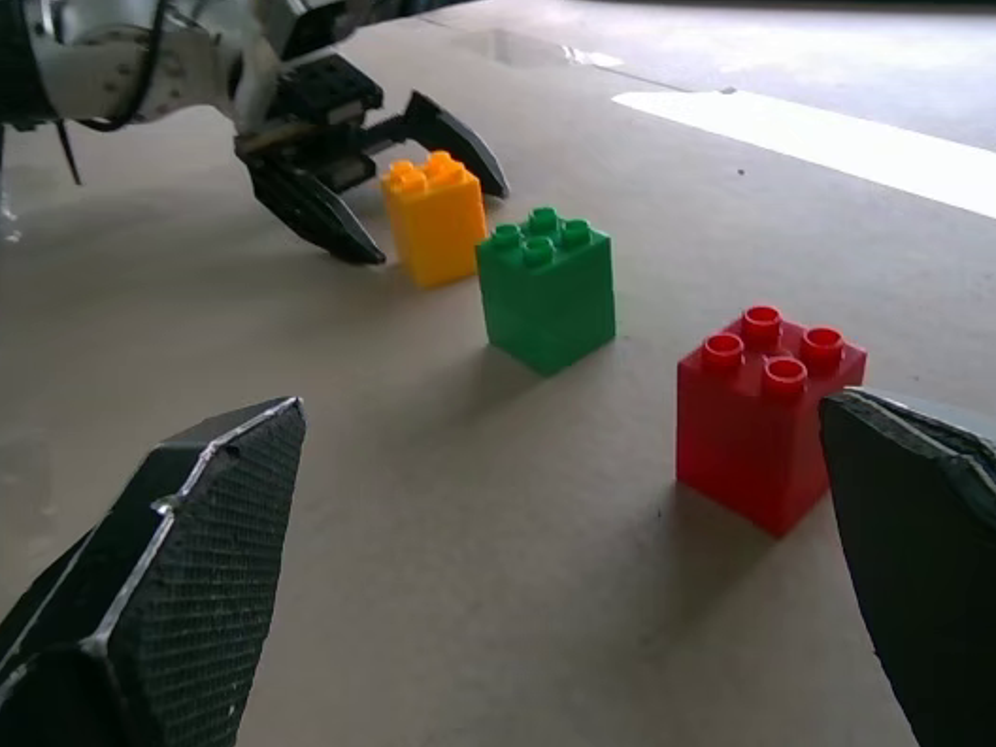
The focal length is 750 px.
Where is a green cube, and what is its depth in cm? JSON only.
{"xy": [547, 285], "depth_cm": 21.6}
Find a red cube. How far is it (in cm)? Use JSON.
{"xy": [772, 414], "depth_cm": 15.5}
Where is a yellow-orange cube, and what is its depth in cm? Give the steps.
Location: (434, 217)
Endpoints: (424, 161), (454, 282)
Apparent span = √((454 - 424)² + (282 - 161)²) = 125 px
Physical span ≈ 4.7 cm
Depth = focal length × physical span / apparent span = 750 × 4.7 / 125 = 28.2 cm
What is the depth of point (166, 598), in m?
0.06
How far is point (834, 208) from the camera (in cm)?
29.0
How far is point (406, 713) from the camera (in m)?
0.14
